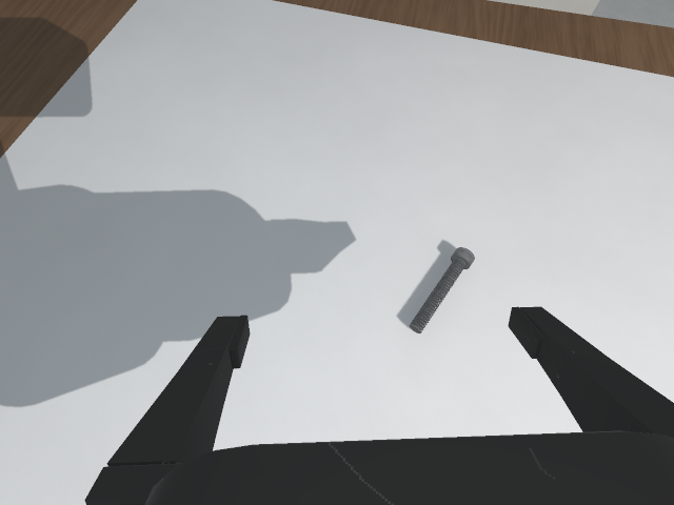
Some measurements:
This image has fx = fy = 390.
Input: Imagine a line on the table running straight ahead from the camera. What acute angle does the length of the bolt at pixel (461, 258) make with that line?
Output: 35 deg
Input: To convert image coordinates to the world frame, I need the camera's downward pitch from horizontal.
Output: 63 deg
